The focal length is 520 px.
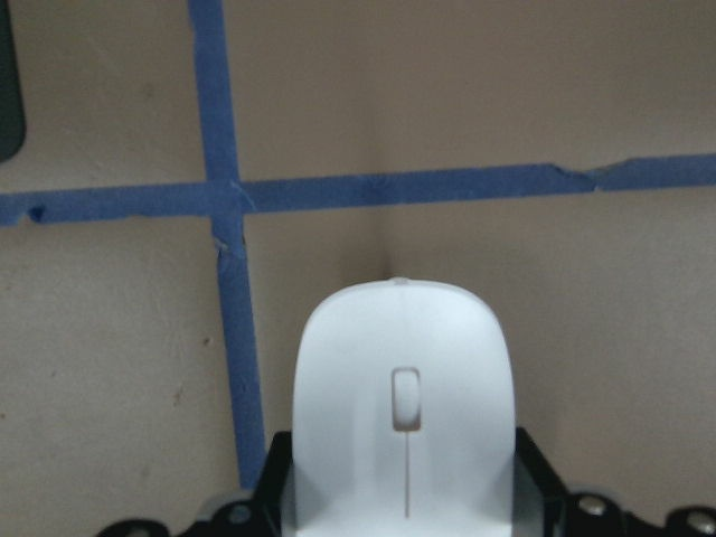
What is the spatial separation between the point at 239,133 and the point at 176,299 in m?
0.06

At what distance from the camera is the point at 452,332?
133 millimetres

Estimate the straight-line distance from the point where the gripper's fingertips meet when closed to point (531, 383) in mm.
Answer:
54

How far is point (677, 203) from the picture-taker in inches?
6.60

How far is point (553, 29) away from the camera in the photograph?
0.511 feet

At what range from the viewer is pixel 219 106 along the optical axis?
156 mm

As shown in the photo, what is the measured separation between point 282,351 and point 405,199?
0.06 metres

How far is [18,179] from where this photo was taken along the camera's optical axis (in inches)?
6.24

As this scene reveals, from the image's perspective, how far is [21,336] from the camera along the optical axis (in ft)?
0.55

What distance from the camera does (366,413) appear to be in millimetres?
132

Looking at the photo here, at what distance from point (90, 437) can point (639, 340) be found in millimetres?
190

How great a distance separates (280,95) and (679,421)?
0.575ft

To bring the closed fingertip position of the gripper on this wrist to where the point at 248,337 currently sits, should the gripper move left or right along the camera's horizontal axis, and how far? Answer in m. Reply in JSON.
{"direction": "left", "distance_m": 0.048}

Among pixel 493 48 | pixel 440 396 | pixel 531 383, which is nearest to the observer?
pixel 440 396

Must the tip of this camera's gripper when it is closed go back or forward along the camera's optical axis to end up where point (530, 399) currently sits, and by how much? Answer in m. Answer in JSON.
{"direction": "forward", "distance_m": 0.019}

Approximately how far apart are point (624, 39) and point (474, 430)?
0.407 feet

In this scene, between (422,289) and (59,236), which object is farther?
(59,236)

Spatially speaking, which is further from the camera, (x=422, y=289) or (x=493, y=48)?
(x=493, y=48)

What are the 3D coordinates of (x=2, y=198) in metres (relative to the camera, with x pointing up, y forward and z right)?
(0.022, 0.160, -0.110)

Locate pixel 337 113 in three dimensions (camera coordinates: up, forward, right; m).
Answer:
(0.047, 0.158, -0.007)

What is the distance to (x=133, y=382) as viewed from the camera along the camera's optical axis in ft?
0.57

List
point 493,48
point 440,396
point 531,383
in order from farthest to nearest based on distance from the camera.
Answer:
point 531,383
point 493,48
point 440,396

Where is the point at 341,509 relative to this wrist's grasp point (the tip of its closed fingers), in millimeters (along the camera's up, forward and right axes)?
(-4, -28, -16)

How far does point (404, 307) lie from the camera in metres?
0.13

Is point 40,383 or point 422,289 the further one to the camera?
point 40,383

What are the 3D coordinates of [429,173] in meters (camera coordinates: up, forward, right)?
(0.030, 0.163, 0.021)
